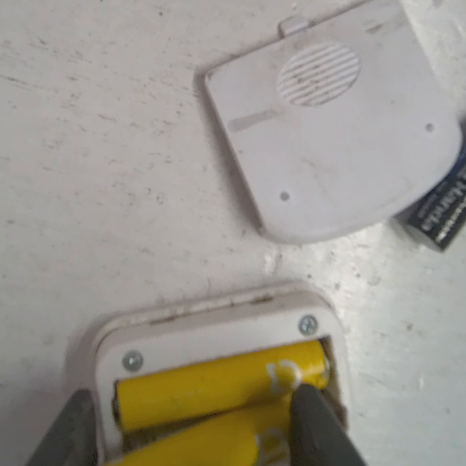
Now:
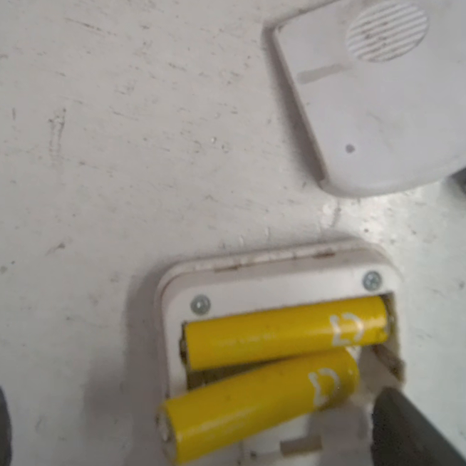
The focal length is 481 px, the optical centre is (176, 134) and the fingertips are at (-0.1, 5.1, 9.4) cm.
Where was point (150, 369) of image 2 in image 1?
[87, 433]
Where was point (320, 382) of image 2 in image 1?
[260, 435]
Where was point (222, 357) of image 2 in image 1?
[157, 415]
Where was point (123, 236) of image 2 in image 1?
[56, 295]
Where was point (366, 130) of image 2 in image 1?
[301, 176]
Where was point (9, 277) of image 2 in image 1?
out of view
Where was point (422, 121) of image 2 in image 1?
[356, 165]
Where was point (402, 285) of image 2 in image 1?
[340, 328]
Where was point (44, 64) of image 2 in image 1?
out of view
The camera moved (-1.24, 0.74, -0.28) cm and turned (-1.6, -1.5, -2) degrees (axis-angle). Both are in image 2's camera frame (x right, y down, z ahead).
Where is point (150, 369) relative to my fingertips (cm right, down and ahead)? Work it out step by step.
Same point in image 1: (87, 433)
Lens distortion: small
With the camera's turn undone = (87, 433) rotated by (1.6, 1.5, 2) degrees = (91, 410)
Parallax in x = 91 - 150 = -59 px
Pixels from centre = 91 - 176 = -85 px
Depth = (focal length × move right - pixels from centre × move ahead) / parallax = (481 × (-1.24) - (-85) × (-0.28)) / (-59) = (-596.44 - 23.8) / (-59) = -620.24 / (-59) = 10.5 cm
Right of the camera ≈ -0.6 cm
Down from the camera ≈ 4.8 cm
Offset = (right, down, depth) - fingertips = (-0.6, 4.8, 10.5) - (-0.1, 5.1, 9.4) = (-0.5, -0.3, 1.1) cm
Between the fingers? maybe
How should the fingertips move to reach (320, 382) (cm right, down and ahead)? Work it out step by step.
Same point in image 1: (260, 435)
Lens distortion: small
With the camera's turn undone = (260, 435) rotated by (1.6, 1.5, 2) degrees = (261, 421)
Parallax in x = 261 - 320 = -59 px
Pixels from centre = 261 - 176 = 85 px
Depth = (focal length × move right - pixels from centre × move ahead) / parallax = (481 × (-1.24) - 85 × (-0.28)) / (-59) = (-596.44 - (-23.8)) / (-59) = -572.64 / (-59) = 9.7 cm
Right of the camera ≈ 2.8 cm
Down from the camera ≈ 4.7 cm
Offset = (right, down, depth) - fingertips = (2.8, 4.7, 9.7) - (-0.1, 5.1, 9.4) = (2.9, -0.4, 0.3) cm
Between the fingers? maybe
